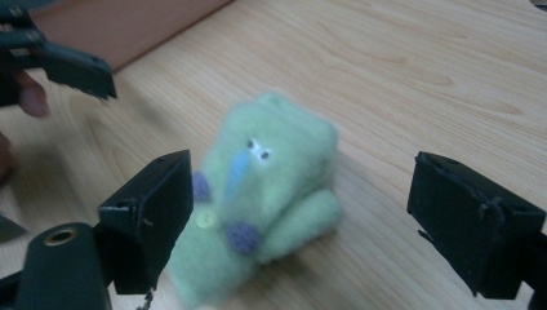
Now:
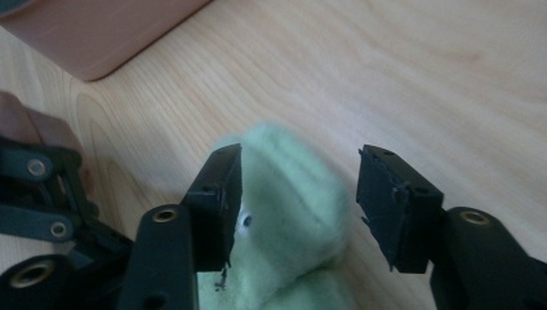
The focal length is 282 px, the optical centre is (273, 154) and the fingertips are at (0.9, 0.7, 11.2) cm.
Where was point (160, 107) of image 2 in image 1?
[160, 103]
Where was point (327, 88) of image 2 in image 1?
[303, 83]
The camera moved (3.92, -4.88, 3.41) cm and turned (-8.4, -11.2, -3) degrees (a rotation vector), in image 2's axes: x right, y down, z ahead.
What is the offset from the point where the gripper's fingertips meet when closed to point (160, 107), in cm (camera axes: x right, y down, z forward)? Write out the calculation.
In image 1: (160, 103)
Lens distortion: small
Corrected for the turn = (160, 103) rotated by (8.4, 11.2, 3) degrees = (221, 58)
Shift in x = 221 - 160 = 61 px
Pixels from centre = 221 - 273 = -52 px
Depth = (focal length × move right - pixels from centre × move ahead) / shift = (282 × 3.92 - (-52) × 3.41) / 61 = (1105.44 - (-177.32)) / 61 = 1282.76 / 61 = 21.0 cm
Right of the camera = (x - centre x) × depth / focal length = (160 - 273) × 21.0 / 282 = -8.4 cm
Down from the camera = (y - centre y) × depth / focal length = (107 - 154) × 21.0 / 282 = -3.5 cm
Offset = (right, down, depth) - fingertips = (-8.4, -3.5, 21.0) - (0.9, 0.7, 11.2) = (-9.3, -4.2, 9.8) cm
Would closing now pinch that exact spot? no
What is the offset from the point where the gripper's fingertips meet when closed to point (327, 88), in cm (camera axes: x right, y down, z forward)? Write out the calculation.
In image 1: (303, 83)
Lens distortion: small
Corrected for the turn = (303, 83) rotated by (8.4, 11.2, 3) degrees = (369, 36)
Shift in y = 36 - 88 = -52 px
Pixels from centre = 36 - 154 = -118 px
Depth = (focal length × move down - pixels from centre × move ahead) / shift = (282 × (-4.88) - (-118) × 3.41) / (-52) = (-1376.16 - (-402.38)) / (-52) = -973.78 / (-52) = 18.7 cm
Right of the camera = (x - centre x) × depth / focal length = (327 - 273) × 18.7 / 282 = 3.6 cm
Down from the camera = (y - centre y) × depth / focal length = (88 - 154) × 18.7 / 282 = -4.4 cm
Offset = (right, down, depth) - fingertips = (3.6, -4.4, 18.7) - (0.9, 0.7, 11.2) = (2.7, -5.1, 7.5) cm
Would closing now pinch that exact spot? no
